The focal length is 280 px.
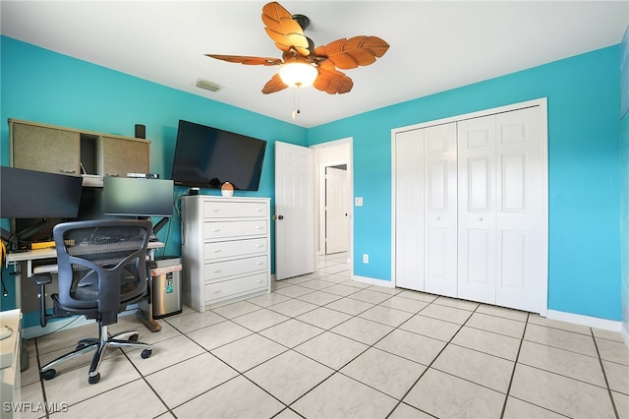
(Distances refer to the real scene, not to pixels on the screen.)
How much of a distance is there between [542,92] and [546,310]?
2194mm

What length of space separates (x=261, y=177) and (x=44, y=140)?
2.45 m

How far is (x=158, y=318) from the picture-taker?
9.25 feet

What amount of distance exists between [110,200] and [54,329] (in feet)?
4.14

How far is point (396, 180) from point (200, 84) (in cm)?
276

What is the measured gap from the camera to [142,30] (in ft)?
7.47

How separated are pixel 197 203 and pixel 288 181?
170 cm

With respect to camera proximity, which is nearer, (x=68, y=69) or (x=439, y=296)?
(x=68, y=69)

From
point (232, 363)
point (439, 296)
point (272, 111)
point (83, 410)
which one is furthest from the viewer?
point (272, 111)

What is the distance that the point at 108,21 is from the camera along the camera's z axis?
2.15 metres

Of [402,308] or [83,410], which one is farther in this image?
[402,308]

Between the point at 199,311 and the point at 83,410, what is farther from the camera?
the point at 199,311

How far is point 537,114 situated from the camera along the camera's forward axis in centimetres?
284

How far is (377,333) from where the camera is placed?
8.00ft

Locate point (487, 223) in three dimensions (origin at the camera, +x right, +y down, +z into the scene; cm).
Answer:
(196, 16, 314)

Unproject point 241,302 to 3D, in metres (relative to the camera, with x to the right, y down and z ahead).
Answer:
(-0.88, 1.11, 3.32)

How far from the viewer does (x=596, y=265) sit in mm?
2555

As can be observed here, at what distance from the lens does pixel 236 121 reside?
13.0 feet

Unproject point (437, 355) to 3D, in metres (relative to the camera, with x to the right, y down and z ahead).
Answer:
(0.92, 1.09, 2.07)

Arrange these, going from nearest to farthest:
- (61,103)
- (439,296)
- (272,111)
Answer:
(61,103), (439,296), (272,111)

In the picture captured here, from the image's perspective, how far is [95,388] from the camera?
1.70 meters

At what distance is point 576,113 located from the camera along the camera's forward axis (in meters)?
2.64

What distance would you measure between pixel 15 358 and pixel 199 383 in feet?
3.54
